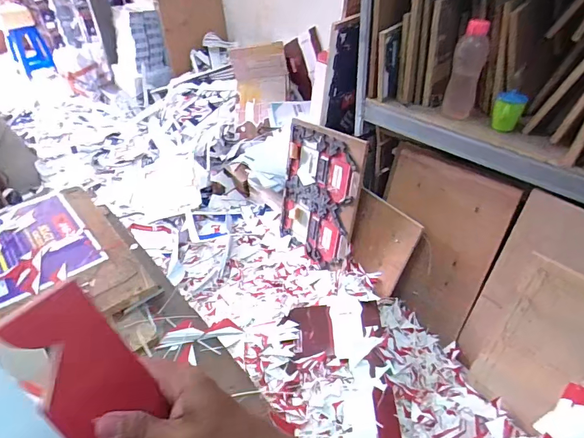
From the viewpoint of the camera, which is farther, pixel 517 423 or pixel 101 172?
pixel 101 172

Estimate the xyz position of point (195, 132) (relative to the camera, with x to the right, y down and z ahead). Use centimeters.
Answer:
(-60.1, -54.2, 242.6)

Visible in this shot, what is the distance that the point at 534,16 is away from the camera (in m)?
1.301

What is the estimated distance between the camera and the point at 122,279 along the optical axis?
0.676m

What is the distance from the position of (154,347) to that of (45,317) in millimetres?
378

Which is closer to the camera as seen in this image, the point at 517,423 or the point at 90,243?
the point at 90,243

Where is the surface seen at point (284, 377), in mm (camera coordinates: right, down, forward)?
(-24, 535, 1311)

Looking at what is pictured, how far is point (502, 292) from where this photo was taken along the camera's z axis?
1194 mm

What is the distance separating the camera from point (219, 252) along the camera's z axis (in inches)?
69.95

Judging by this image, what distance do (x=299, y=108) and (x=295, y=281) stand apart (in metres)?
1.240

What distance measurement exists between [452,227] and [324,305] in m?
0.537

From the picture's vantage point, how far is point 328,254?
5.358 feet

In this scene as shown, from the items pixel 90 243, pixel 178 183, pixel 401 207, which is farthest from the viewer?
pixel 178 183

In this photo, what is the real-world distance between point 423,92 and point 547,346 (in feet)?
2.776

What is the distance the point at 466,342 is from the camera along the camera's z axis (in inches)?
52.63

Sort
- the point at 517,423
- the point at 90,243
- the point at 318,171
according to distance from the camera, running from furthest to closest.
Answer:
the point at 318,171 → the point at 517,423 → the point at 90,243

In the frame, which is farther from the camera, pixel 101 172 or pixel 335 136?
pixel 101 172

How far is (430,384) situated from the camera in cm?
129.5

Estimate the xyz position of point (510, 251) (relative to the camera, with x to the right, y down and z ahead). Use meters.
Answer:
(0.658, 0.098, 1.171)

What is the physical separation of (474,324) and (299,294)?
0.636 meters

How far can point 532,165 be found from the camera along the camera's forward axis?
1078 mm

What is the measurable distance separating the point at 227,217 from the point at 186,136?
0.780 m

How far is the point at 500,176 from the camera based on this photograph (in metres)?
1.181
